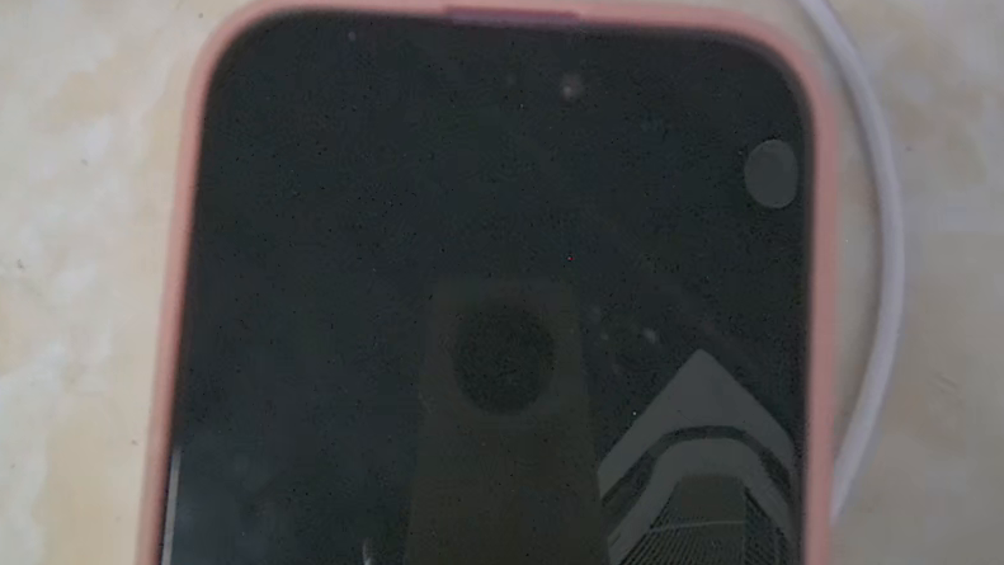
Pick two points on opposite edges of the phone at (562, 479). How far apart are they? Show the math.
Actual size ~ 6.9 cm
Opposite edges: (147, 461), (828, 492)
Apparent size = sqrt((828 - 147)**2 + (492 - 461)**2) = 682 px
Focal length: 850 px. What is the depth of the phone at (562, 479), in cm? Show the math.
Depth = focal length * actual size / apparent size = 850 * 6.9 / 682 = 8.6 cm
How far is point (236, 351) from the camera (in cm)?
8.7
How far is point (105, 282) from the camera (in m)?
0.20
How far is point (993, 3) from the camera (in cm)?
18.7
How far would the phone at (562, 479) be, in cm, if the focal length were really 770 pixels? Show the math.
Depth = focal length * actual size / apparent size = 770 * 6.9 / 682 = 7.8 cm
